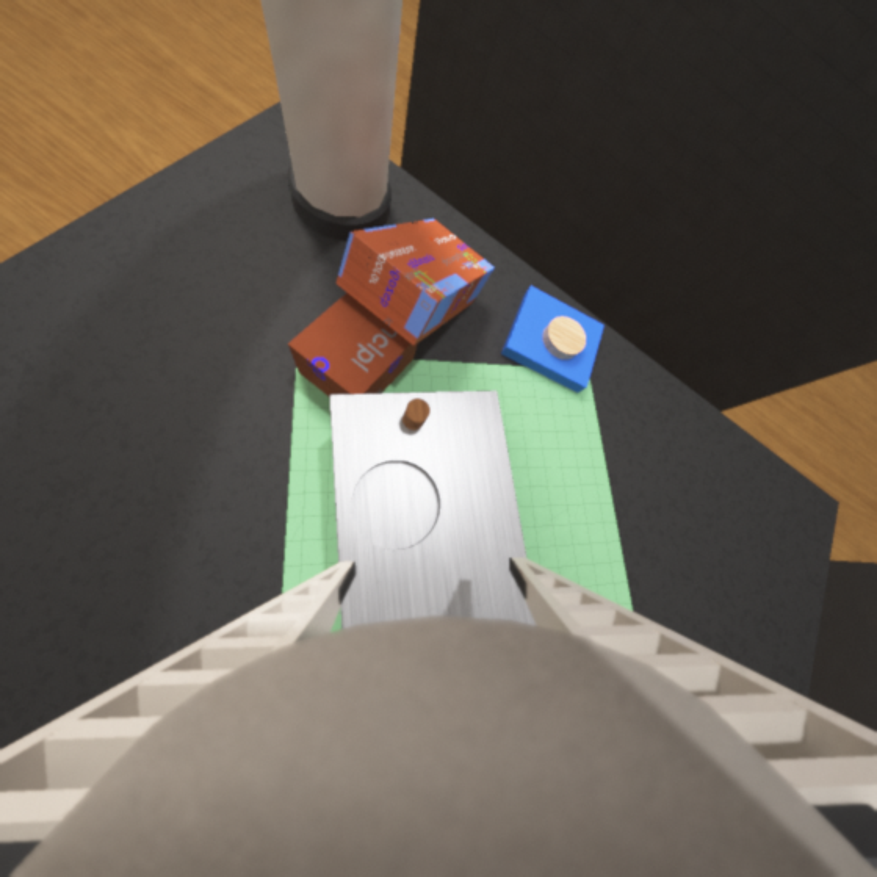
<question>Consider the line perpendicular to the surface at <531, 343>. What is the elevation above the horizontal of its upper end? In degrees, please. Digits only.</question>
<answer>90</answer>
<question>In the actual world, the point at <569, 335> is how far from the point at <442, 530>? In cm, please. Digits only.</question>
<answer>22.1</answer>
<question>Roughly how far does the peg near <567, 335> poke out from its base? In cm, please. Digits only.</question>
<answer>1.0</answer>
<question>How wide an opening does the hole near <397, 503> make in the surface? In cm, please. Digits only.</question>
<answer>4.9</answer>
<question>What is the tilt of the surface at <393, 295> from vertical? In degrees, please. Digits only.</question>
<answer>26</answer>
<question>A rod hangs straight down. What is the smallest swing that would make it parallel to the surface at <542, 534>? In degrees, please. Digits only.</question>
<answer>90</answer>
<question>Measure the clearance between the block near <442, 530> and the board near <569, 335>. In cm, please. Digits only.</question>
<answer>8.0</answer>
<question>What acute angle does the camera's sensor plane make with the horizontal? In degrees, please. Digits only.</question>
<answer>20</answer>
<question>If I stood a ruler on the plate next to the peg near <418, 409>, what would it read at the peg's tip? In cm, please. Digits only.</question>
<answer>1.6</answer>
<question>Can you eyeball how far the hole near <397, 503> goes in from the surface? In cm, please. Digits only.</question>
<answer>0.6</answer>
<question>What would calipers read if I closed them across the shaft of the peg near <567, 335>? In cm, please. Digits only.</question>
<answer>3.8</answer>
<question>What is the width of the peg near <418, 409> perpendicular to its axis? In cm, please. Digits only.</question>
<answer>1.4</answer>
